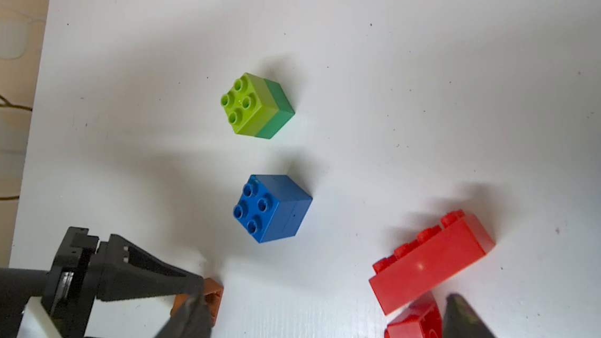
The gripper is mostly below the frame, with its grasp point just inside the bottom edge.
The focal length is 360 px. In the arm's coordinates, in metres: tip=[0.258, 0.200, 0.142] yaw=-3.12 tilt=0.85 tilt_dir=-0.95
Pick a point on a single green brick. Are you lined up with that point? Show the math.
Single green brick: at (278, 116)
Going straight down, the gripper lands at: (436, 263)
Offset right in the picture ≈ -0.118 m
Offset up in the picture ≈ 0.087 m
Picture right, in the arm's axes = (cos(yaw), sin(yaw)) = (cos(-3.12), sin(-3.12)) = (-1.000, -0.022)
Picture up, in the arm's axes = (-sin(yaw), cos(yaw)) = (0.022, -1.000)
Move = offset right × picture right + offset up × picture up = -0.118 × (-1.000, -0.022) + 0.087 × (0.022, -1.000) = (0.120, -0.084) m
Goal = tip + move = (0.258, 0.200) + (0.120, -0.084) = (0.378, 0.116) m
Length of the move = √(0.120² + (-0.084)²) = 0.146 m
Lined up (within 0.02 m)? 0.146 ≥ 0.02, so no
